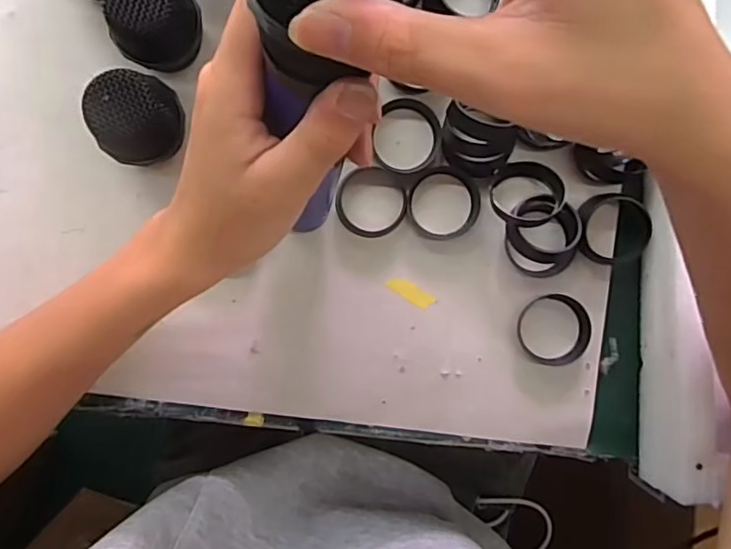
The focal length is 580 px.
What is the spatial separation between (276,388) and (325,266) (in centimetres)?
8.0

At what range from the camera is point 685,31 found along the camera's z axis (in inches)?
6.49

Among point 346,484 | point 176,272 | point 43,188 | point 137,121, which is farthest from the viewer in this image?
point 346,484

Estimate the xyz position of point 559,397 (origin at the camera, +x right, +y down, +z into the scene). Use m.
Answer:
(0.122, 0.077, 0.368)

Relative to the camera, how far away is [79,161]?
1.130ft

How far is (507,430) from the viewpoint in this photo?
367mm

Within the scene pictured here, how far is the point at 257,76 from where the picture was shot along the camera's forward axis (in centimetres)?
22.0

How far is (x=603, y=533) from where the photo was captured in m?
0.550

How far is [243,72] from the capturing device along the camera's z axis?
0.712 feet

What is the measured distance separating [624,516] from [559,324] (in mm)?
283

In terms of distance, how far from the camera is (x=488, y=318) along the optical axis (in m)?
0.365

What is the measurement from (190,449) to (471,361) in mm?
304

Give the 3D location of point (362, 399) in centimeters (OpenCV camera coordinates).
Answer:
(-0.2, 7.7, 36.1)

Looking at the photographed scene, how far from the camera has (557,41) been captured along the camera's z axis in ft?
0.517

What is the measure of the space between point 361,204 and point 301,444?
0.638 ft

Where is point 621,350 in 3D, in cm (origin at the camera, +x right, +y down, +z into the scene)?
(16.2, 4.8, 37.0)

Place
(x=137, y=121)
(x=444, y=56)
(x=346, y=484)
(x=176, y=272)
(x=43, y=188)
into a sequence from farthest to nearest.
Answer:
(x=346, y=484)
(x=43, y=188)
(x=137, y=121)
(x=176, y=272)
(x=444, y=56)

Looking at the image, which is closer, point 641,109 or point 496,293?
point 641,109

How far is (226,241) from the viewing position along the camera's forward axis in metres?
0.248

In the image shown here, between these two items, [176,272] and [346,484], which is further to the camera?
[346,484]

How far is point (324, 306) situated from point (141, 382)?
12.0cm

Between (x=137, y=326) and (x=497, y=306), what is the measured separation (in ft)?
0.691

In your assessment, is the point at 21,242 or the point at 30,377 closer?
the point at 30,377
